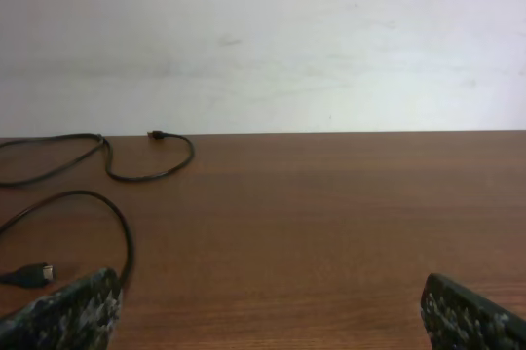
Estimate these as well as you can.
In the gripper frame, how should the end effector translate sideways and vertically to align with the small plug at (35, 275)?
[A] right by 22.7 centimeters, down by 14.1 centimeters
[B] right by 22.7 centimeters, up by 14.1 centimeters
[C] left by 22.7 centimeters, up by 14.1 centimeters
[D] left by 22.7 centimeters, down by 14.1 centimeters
D
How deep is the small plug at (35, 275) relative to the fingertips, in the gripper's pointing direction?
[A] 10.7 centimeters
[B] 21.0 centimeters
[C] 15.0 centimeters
C
